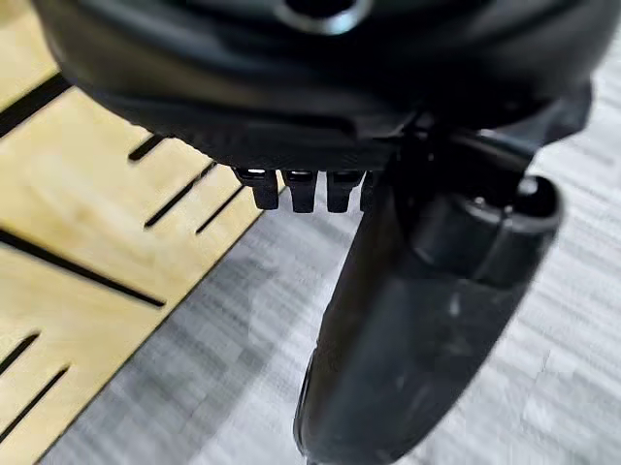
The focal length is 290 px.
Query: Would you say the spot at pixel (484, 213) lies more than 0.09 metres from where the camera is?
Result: no
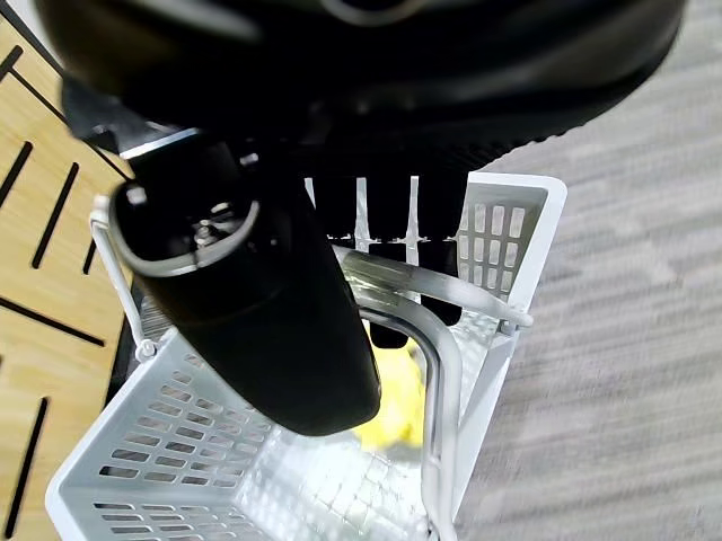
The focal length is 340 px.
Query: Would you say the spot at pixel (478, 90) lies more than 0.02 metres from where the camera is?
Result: yes
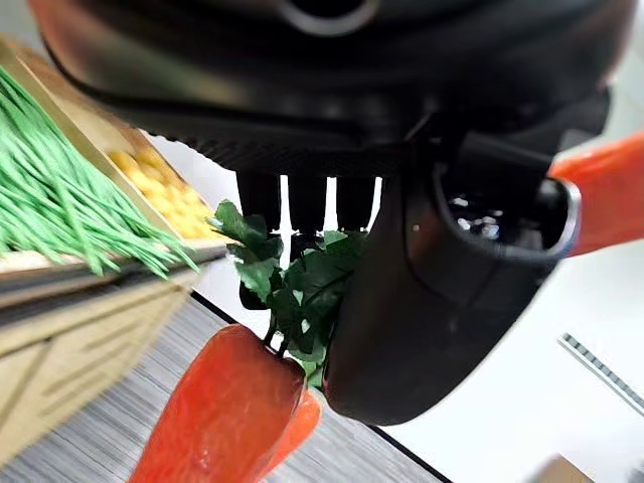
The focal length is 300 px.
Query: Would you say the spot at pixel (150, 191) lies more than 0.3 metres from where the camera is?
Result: yes
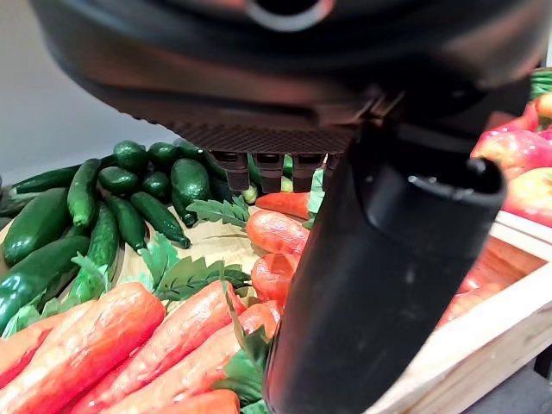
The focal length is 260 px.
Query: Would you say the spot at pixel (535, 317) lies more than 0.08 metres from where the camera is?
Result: yes
